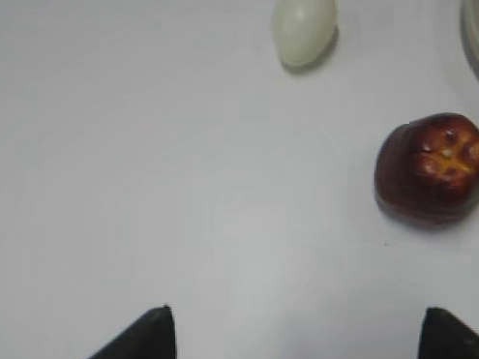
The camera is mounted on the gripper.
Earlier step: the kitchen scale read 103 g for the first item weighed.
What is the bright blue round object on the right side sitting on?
It's dark red, not blue; it's on a white surface.
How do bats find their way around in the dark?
Many bats use echolocation, making calls and listening for the echoes.
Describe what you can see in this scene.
A mostly empty white surface has a glossy dark red, rounded object on the right and a pale greenish object near the top. Part of a pale, curved object shows at the top right corner. The dark tips of the gripper are visible along the bottom edge.
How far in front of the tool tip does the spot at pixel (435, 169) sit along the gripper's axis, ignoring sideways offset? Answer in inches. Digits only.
6.2
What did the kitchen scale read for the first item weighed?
103 g
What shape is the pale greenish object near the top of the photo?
It is rounded and oval, a bit like an egg.
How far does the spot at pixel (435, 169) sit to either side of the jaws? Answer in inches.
right: 3.1
